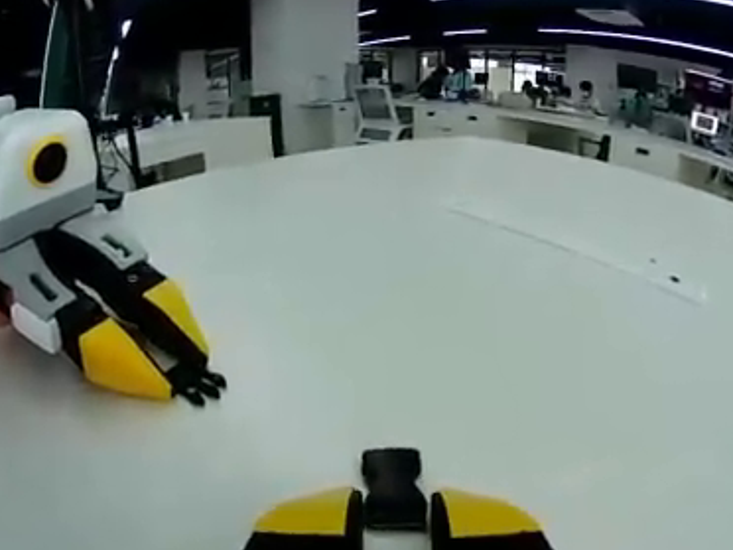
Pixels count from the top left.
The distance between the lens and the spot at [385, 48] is 549.3 cm.
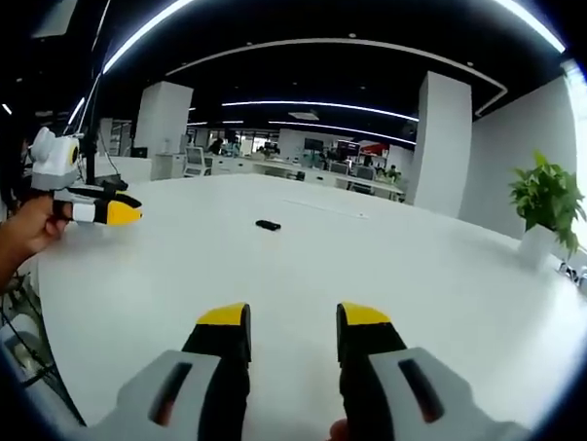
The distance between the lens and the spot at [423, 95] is 240.1 cm.
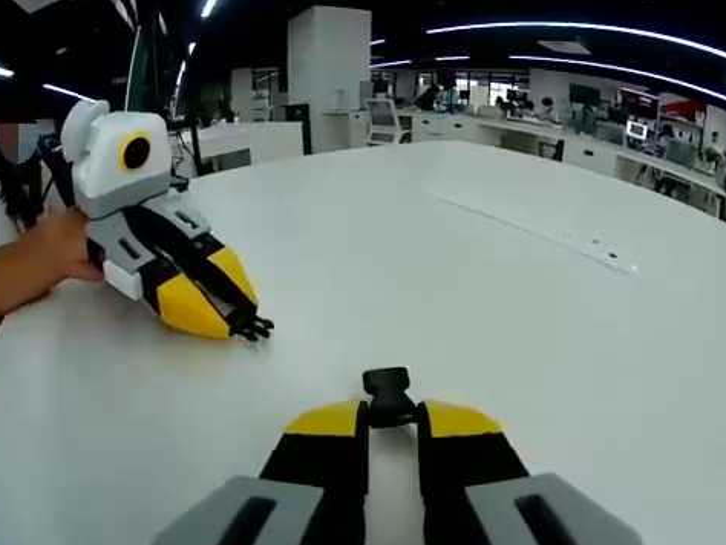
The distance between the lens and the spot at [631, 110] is 298.2 cm.
